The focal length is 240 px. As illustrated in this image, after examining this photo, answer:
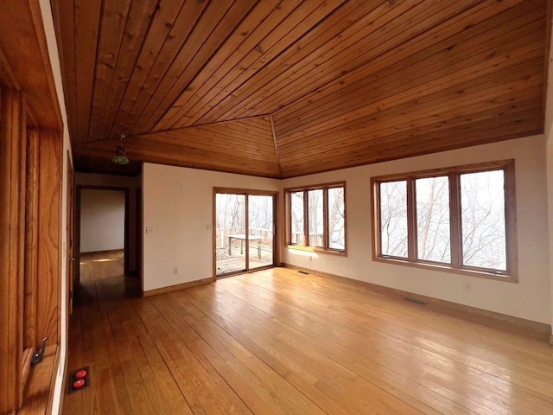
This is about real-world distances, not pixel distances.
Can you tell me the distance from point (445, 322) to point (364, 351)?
4.74ft

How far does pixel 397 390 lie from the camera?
77.6 inches

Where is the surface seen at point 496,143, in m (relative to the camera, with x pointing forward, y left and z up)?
(3.19, -2.89, 0.83)

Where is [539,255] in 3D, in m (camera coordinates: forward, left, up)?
(2.90, -3.14, -0.57)

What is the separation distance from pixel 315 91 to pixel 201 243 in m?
3.54

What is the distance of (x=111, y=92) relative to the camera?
2.11m

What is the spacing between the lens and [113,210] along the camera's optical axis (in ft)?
29.1

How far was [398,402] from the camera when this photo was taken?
1.85 m

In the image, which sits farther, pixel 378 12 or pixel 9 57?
pixel 378 12

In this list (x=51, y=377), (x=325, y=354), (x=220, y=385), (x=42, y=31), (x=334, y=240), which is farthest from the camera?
(x=334, y=240)

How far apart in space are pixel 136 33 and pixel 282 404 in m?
2.71

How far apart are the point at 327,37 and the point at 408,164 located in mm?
2870

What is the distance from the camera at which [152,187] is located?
432cm

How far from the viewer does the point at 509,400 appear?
1857 millimetres

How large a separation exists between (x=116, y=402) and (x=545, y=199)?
15.7ft

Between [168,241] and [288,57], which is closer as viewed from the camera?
[288,57]

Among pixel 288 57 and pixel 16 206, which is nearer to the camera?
pixel 16 206

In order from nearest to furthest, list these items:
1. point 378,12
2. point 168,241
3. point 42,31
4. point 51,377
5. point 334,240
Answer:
point 42,31
point 51,377
point 378,12
point 168,241
point 334,240

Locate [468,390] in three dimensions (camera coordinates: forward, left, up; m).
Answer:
(1.96, -1.56, -1.48)

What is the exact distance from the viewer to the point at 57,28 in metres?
1.25

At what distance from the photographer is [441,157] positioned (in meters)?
3.67

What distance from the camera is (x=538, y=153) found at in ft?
9.50

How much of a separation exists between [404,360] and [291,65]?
3.01 metres
